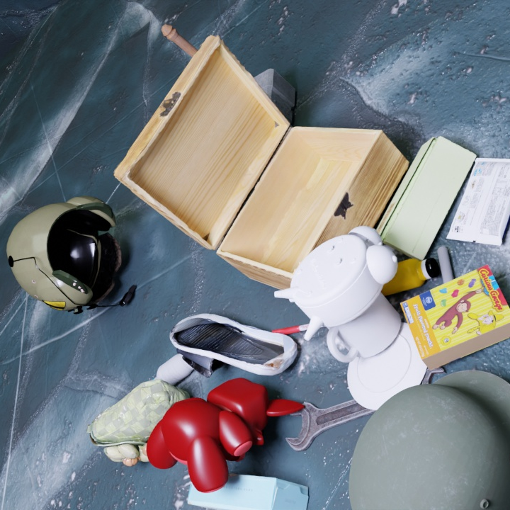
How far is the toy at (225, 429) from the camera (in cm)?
96.5
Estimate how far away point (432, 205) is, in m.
0.96
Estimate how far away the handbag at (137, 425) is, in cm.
113.6
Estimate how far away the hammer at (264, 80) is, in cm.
123.6
